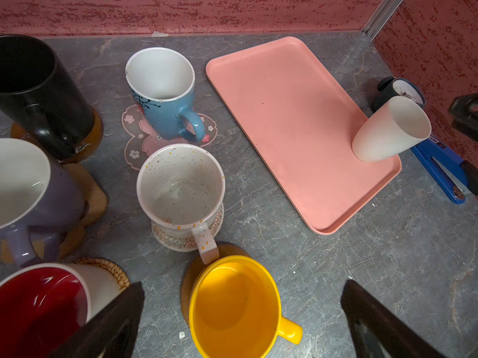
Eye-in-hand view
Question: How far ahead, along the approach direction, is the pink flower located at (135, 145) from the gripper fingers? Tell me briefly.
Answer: About 25 cm, forward only.

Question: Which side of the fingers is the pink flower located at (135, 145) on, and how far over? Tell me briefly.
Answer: Approximately 17 cm left.

